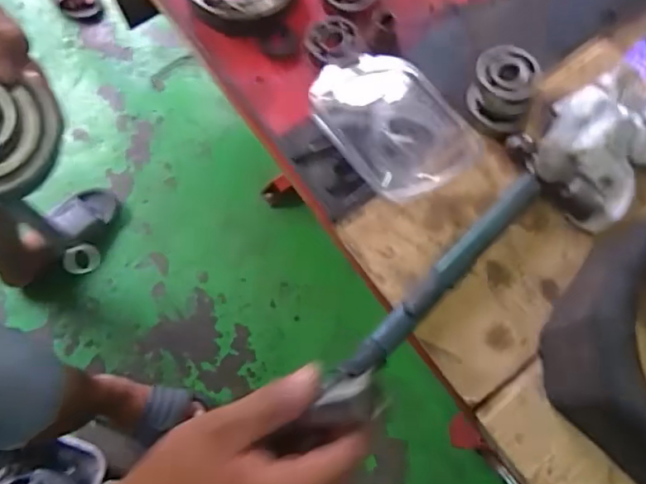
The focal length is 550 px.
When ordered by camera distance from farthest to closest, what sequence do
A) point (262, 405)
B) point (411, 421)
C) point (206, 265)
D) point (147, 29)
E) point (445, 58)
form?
1. point (147, 29)
2. point (206, 265)
3. point (411, 421)
4. point (445, 58)
5. point (262, 405)

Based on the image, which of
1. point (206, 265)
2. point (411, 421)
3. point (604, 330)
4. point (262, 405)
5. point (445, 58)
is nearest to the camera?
point (262, 405)

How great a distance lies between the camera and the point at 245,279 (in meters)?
1.18

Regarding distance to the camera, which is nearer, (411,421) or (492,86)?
(492,86)

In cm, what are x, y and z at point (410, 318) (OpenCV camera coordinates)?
(7.1, 6.3, 45.4)

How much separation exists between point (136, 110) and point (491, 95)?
994mm

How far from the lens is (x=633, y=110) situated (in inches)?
20.12

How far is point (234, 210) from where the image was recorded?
1.22 metres

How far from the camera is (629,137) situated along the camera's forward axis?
0.51 metres

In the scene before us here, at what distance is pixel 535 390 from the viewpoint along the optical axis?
47.2cm

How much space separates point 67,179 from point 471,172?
1.00 m

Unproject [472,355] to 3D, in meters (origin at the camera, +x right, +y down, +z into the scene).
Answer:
(0.126, 0.095, 0.467)

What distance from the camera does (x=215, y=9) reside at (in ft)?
1.79

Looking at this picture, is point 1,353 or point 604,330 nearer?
point 604,330

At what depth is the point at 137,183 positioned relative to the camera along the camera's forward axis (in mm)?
1239

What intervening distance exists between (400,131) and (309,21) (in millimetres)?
156

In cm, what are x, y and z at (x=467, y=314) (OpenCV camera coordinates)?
(12.4, 6.2, 47.5)

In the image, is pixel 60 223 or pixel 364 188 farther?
pixel 60 223

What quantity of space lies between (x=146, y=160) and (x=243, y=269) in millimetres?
354

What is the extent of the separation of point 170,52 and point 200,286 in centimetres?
59.5

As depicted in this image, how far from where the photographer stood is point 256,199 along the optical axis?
3.993 ft

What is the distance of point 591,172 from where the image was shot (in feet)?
1.65

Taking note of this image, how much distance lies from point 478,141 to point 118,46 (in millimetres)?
1103
